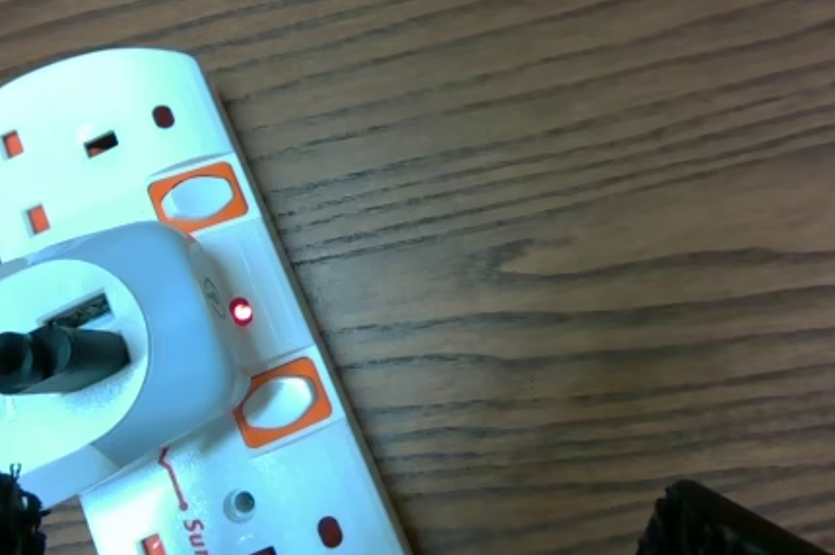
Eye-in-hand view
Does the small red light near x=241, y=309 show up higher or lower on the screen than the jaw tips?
higher

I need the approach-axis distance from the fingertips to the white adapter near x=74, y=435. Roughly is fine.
~2 centimetres

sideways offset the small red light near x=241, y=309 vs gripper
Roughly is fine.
3 centimetres left

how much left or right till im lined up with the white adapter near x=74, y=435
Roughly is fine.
5 centimetres left

